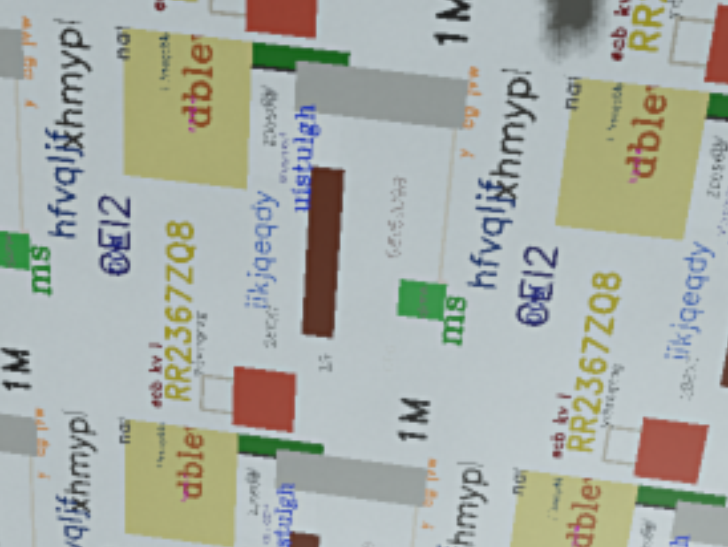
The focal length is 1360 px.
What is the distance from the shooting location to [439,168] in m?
0.16

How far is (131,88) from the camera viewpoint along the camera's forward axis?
0.530ft

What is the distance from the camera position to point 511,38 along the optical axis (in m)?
0.15

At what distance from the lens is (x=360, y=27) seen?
15.5cm

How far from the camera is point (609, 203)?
0.16 metres
